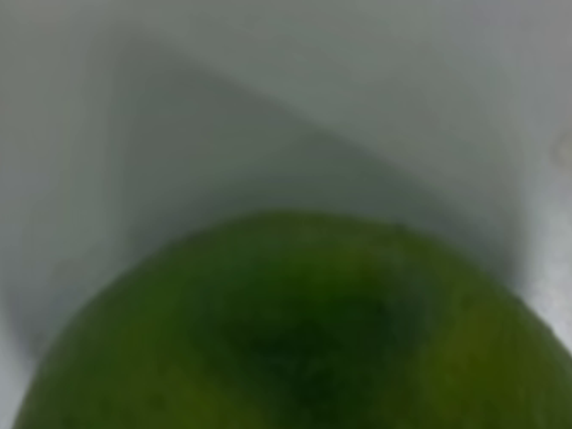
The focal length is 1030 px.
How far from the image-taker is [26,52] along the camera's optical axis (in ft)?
0.372

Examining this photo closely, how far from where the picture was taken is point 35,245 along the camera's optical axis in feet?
0.408

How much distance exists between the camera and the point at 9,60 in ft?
0.374

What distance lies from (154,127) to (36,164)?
16 millimetres

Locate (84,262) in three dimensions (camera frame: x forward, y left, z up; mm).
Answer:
(125, 25, -6)

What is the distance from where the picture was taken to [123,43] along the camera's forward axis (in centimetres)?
11.1

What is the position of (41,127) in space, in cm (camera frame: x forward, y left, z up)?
(11.7, 2.8, 1.0)

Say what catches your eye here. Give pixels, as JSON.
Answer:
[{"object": "lime", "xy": [320, 419]}]

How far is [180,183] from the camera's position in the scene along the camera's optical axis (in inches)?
4.65

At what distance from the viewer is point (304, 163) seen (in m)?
0.116

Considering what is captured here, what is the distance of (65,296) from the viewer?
0.128m

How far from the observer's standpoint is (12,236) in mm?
124
